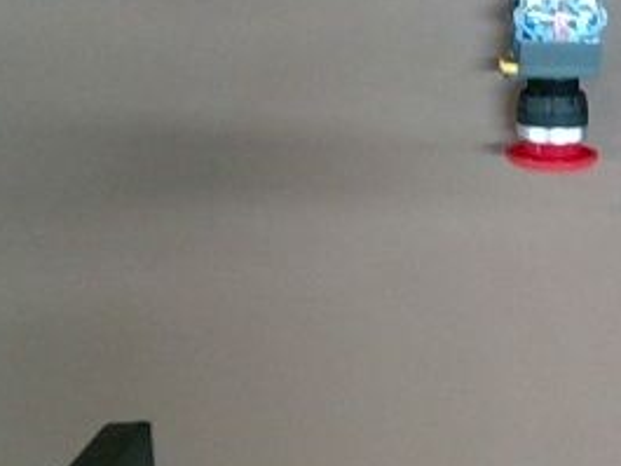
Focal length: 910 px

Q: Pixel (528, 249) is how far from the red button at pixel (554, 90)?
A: 3.2in.
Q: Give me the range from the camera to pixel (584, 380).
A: 16.3in.
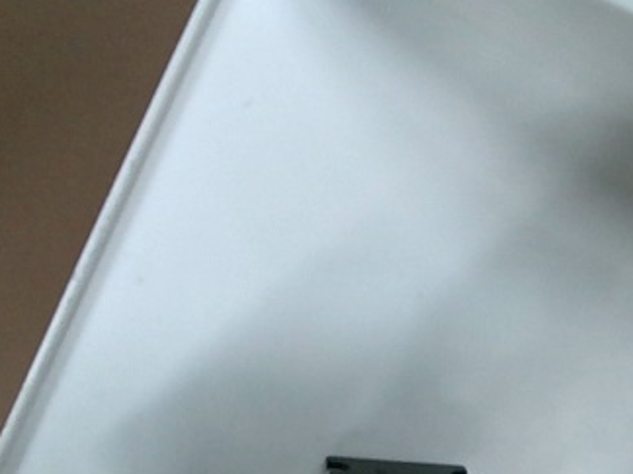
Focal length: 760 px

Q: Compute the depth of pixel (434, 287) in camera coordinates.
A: 6.6in.
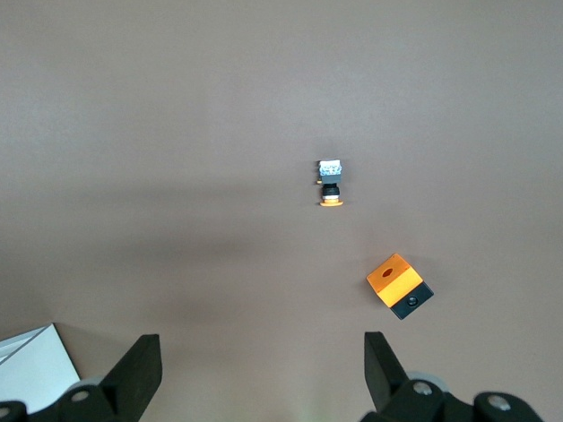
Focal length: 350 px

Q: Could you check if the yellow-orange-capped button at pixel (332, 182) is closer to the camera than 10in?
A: No.
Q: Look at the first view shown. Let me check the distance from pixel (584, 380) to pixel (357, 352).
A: 4.1in.
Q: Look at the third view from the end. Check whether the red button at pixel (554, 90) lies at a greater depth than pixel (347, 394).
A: No.
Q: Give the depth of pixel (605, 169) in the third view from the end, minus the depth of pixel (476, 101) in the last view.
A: -7.6in.
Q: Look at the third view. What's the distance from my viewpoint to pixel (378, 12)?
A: 21.3in.
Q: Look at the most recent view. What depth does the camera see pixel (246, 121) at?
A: 22.6in.
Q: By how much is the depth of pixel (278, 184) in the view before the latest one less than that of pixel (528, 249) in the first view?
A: 9.1in.
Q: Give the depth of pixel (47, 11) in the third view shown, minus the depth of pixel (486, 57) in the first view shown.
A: 7.1in.
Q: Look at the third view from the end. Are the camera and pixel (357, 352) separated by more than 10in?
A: Yes.
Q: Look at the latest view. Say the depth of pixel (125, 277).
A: 24.8in.
